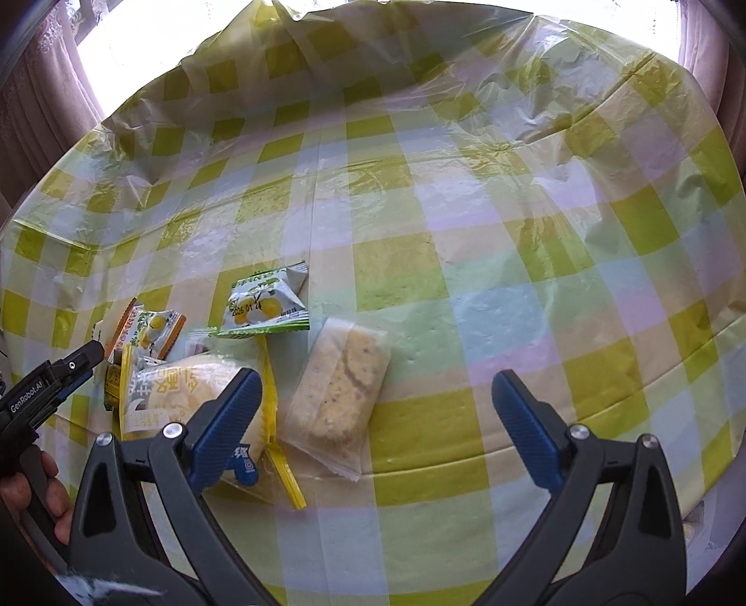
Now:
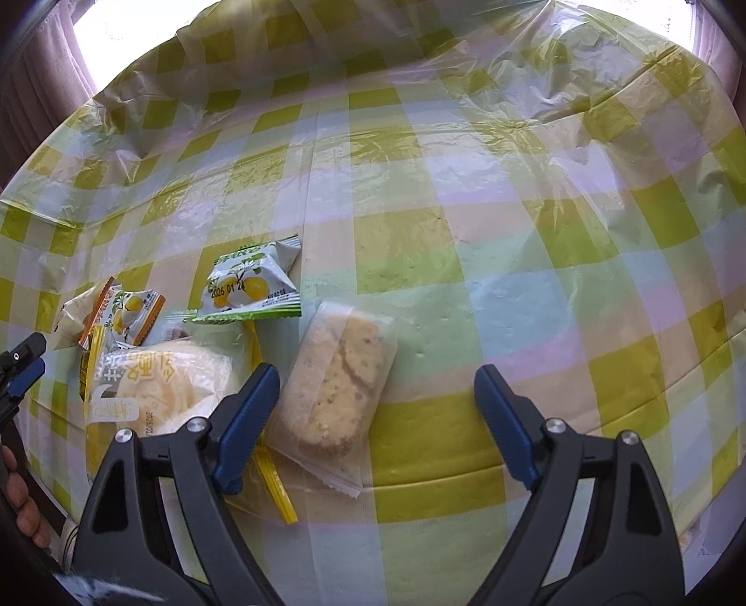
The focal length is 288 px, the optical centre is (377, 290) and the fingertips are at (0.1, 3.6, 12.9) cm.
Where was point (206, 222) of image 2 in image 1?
[220, 248]
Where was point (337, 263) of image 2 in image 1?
[340, 285]
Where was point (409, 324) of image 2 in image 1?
[401, 336]
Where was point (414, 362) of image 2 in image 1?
[405, 367]
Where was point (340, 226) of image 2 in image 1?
[341, 252]
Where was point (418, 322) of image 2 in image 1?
[409, 334]
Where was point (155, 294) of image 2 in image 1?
[176, 314]
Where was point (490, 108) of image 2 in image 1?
[477, 132]
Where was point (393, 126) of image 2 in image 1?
[387, 155]
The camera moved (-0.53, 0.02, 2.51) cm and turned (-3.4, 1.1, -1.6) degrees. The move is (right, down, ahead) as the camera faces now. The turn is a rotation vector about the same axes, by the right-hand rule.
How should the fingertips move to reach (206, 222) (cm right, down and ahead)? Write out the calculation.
Same point in image 1: (220, 248)
Lens distortion: too large to triangulate
Depth by eye ≈ 19.4 cm
Right of the camera ≈ -13.5 cm
Down from the camera ≈ -5.4 cm
Offset = (right, down, depth) - fingertips = (-13.5, -5.4, 19.4) - (0.1, 3.6, 12.9) = (-13.6, -9.0, 6.5) cm
Would the fingertips close on that exact spot? no
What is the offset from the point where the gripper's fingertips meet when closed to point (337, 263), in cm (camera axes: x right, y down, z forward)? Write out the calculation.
Same point in image 1: (340, 285)
Lens distortion: small
Corrected for the turn = (340, 285) rotated by (3.4, -1.1, 1.6) degrees = (335, 267)
Disparity in y = 267 - 263 = 4 px, too small to triangulate
Depth by eye ≈ 15.8 cm
Right of the camera = (x - centre x) × depth / focal length = (337 - 377) × 15.8 / 288 = -2.2 cm
Down from the camera = (y - centre y) × depth / focal length = (263 - 290) × 15.8 / 288 = -1.5 cm
Offset = (right, down, depth) - fingertips = (-2.2, -1.5, 15.8) - (0.1, 3.6, 12.9) = (-2.3, -5.1, 2.9) cm
Would the fingertips close on that exact spot? no
